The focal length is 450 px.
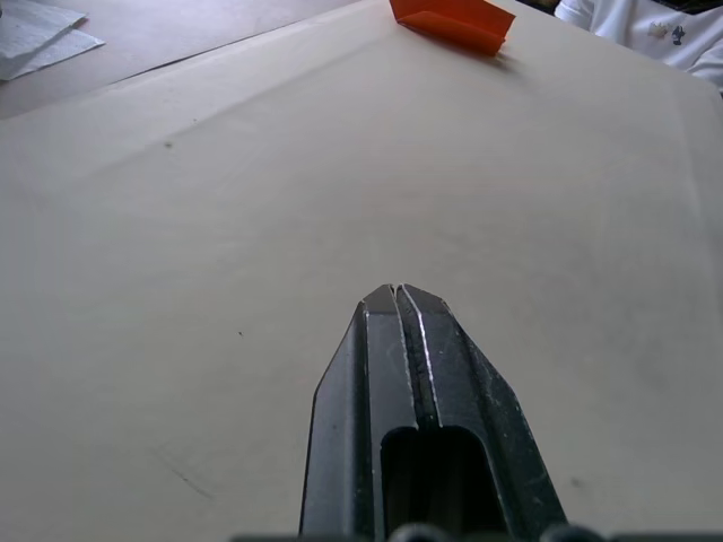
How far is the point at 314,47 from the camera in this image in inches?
13.57

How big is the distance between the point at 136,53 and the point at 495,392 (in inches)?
12.07

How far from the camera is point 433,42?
0.412 meters

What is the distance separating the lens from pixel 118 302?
6.43 inches

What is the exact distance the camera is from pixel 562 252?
248mm

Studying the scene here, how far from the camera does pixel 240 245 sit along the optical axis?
19.6cm

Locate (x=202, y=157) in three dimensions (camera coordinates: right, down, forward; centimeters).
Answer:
(-8.2, -5.7, 22.8)

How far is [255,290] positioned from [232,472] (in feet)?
0.235

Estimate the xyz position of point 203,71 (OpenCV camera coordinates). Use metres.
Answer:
(-0.102, -0.127, 0.283)

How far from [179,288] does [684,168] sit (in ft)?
1.291

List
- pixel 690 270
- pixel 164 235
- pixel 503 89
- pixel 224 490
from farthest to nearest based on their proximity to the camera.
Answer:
pixel 503 89, pixel 690 270, pixel 164 235, pixel 224 490

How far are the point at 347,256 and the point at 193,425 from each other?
99 mm

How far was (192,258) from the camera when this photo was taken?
0.185 meters

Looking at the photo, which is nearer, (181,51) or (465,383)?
(465,383)

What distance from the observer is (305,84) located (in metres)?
0.303

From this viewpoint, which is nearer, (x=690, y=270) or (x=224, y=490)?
(x=224, y=490)

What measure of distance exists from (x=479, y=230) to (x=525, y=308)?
0.053m

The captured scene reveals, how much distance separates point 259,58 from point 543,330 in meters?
0.261

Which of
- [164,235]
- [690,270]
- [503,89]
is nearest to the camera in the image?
[164,235]

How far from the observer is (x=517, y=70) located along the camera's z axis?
0.417 meters

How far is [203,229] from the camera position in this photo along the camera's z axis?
197 millimetres

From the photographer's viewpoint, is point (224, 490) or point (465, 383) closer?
point (465, 383)

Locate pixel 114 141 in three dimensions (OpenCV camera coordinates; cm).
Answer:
(-12.2, -6.3, 21.7)
